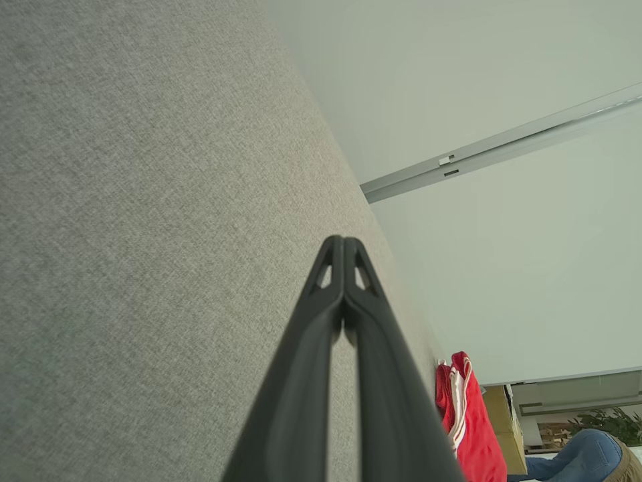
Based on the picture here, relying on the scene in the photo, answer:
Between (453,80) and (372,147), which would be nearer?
(453,80)

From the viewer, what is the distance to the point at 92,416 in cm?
12.4

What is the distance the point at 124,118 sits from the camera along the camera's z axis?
15.6cm

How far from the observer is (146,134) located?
6.48 inches

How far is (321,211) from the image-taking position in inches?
12.23

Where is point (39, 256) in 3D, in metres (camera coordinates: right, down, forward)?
(-0.102, 0.006, 0.118)

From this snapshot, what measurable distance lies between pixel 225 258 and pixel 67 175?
85mm

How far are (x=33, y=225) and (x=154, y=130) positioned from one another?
76mm

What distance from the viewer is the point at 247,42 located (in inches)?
10.99

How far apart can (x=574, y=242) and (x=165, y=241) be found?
0.949 m

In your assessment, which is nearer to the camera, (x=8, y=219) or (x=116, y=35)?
(x=8, y=219)

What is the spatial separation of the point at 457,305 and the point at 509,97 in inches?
24.08

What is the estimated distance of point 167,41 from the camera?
0.193m

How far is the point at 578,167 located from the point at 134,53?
829 millimetres

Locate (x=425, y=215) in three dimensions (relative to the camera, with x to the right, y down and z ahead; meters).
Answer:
(0.266, -0.066, 0.817)

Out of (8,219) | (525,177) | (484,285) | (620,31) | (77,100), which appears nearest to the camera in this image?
(8,219)

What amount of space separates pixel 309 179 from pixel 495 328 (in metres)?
0.959

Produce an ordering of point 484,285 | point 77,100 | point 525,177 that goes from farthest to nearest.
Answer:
point 484,285 → point 525,177 → point 77,100

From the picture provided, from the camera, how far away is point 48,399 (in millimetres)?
114

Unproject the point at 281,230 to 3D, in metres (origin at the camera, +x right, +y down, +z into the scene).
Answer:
(-0.030, -0.008, 0.245)

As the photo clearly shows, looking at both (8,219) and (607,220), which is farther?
(607,220)

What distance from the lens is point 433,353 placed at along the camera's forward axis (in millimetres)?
552

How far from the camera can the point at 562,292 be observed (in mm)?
882
